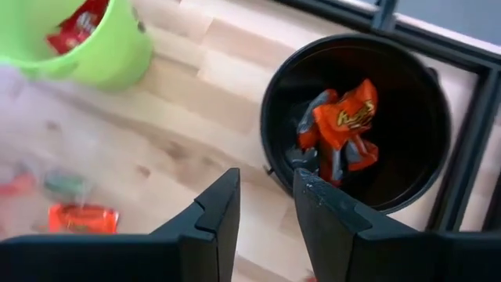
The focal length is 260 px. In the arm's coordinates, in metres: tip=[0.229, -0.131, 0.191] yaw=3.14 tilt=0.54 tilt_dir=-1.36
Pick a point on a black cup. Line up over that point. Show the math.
Black cup: at (427, 169)
Where the gripper would land: (277, 183)
Offset right in the image ≈ 0.115 m
Offset up in the image ≈ 0.009 m
Image right, in the arm's axes = (cos(yaw), sin(yaw)) = (cos(3.14), sin(3.14)) = (-1.000, 0.002)
Image up, in the arm's axes = (-sin(yaw), cos(yaw)) = (-0.002, -1.000)
Move = offset right · image right + offset up · image up = 0.115 · (-1.000, 0.002) + 0.009 · (-0.002, -1.000) = (-0.115, -0.009) m
New position = tip + move = (0.229, -0.131) + (-0.115, -0.009) = (0.114, -0.140) m
Distance to move = √((-0.115)² + (-0.009)²) = 0.115 m
Already lined up (within 0.02 m)? 0.115 ≥ 0.02, so no
